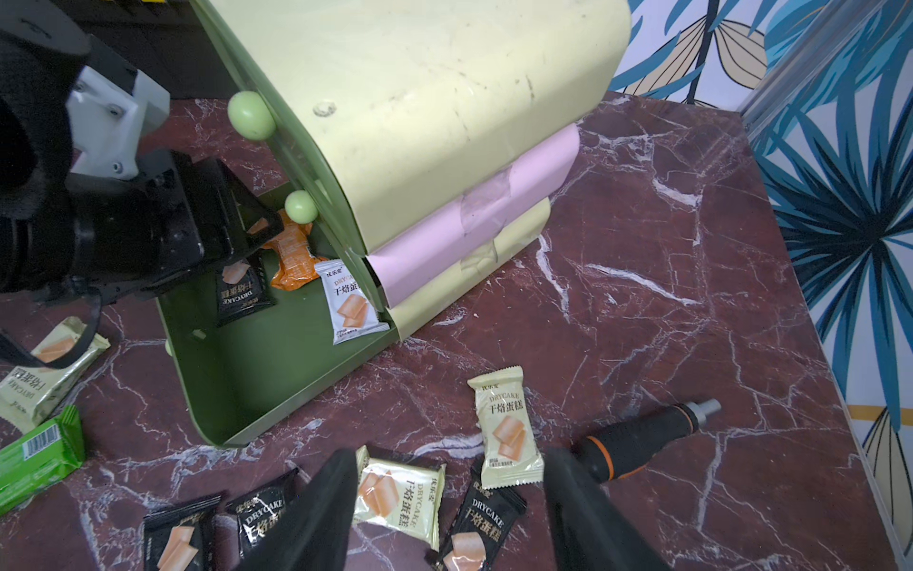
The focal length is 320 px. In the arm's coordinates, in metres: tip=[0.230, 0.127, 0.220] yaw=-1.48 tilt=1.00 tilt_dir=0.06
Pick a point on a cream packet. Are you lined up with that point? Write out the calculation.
Cream packet: pixel (515, 465)
Spot straight below the gripper: (439, 477)
Offset right in the image ≈ 0.062 m
Offset up in the image ≈ 0.009 m
Image right, in the arm's axes = (cos(yaw), sin(yaw)) = (cos(-1.48), sin(-1.48)) = (0.091, -0.996)
Image up, in the arm's axes = (-sin(yaw), cos(yaw)) = (0.996, 0.091)
Move = offset right · image right + offset up · image up = 0.062 · (0.091, -0.996) + 0.009 · (0.996, 0.091) = (0.015, -0.061) m
Goal = tip + move = (0.230, 0.127) + (0.015, -0.061) = (0.245, 0.066) m
Distance to move = √(0.015² + (-0.061)²) = 0.063 m
Lined up (within 0.02 m)? 0.063 ≥ 0.02, so no
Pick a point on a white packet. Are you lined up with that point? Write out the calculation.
White packet: pixel (353, 316)
Spot straight below the gripper: (439, 477)
Offset right in the image ≈ -0.087 m
Offset up in the image ≈ 0.127 m
Image right, in the arm's axes = (cos(yaw), sin(yaw)) = (cos(-1.48), sin(-1.48)) = (0.091, -0.996)
Image up, in the arm's axes = (-sin(yaw), cos(yaw)) = (0.996, 0.091)
Move = offset right · image right + offset up · image up = -0.087 · (0.091, -0.996) + 0.127 · (0.996, 0.091) = (0.119, 0.098) m
Goal = tip + move = (0.230, 0.127) + (0.119, 0.098) = (0.349, 0.225) m
Distance to move = √(0.119² + 0.098²) = 0.154 m
Lined up (within 0.02 m)? 0.154 ≥ 0.02, so no
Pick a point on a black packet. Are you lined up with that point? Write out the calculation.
Black packet: pixel (258, 508)
Spot straight below the gripper: (439, 477)
Offset right in the image ≈ -0.139 m
Offset up in the image ≈ -0.020 m
Image right, in the arm's axes = (cos(yaw), sin(yaw)) = (cos(-1.48), sin(-1.48)) = (0.091, -0.996)
Image up, in the arm's axes = (-sin(yaw), cos(yaw)) = (0.996, 0.091)
Move = offset right · image right + offset up · image up = -0.139 · (0.091, -0.996) + (-0.020) · (0.996, 0.091) = (-0.033, 0.137) m
Goal = tip + move = (0.230, 0.127) + (-0.033, 0.137) = (0.197, 0.264) m
Distance to move = √((-0.033)² + 0.137²) = 0.141 m
Lined up (within 0.02 m)? 0.141 ≥ 0.02, so no
